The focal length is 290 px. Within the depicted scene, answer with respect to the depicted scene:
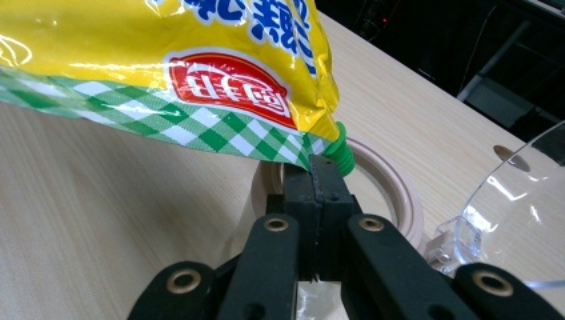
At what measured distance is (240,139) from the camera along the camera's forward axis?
0.266ft

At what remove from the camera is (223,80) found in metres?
0.083

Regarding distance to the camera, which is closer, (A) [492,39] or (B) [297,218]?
(B) [297,218]

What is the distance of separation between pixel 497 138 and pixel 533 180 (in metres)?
0.408

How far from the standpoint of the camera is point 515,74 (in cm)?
147.7

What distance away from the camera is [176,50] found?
7.7 cm

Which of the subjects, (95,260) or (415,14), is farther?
(415,14)

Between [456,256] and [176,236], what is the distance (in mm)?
159

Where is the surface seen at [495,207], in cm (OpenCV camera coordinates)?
(8.1, 1.8, 10.9)

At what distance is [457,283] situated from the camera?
58 mm

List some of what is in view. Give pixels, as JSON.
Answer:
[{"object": "beige round ring", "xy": [392, 194]}]

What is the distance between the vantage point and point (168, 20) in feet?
0.247

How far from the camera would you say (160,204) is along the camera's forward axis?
0.202 meters

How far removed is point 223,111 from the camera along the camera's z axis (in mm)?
80

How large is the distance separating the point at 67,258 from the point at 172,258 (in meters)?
0.057

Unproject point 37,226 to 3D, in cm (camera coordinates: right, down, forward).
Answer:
(-14.5, 3.9, 17.0)

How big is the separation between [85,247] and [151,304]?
15.1 cm

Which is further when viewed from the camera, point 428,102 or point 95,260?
point 428,102
